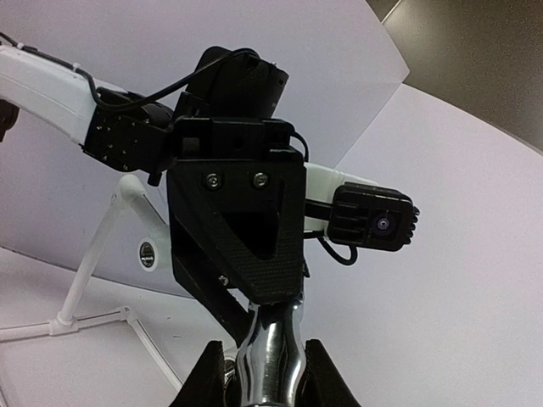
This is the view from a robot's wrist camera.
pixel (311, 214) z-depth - 7.1 in
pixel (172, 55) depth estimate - 18.8 in
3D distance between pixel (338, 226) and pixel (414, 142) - 25.0 in
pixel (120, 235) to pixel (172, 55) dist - 16.9 in
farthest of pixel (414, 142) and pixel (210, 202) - Pixel (414, 142)
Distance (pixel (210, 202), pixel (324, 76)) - 25.2 in
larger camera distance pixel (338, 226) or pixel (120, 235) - Pixel (120, 235)
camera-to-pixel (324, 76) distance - 25.8 in
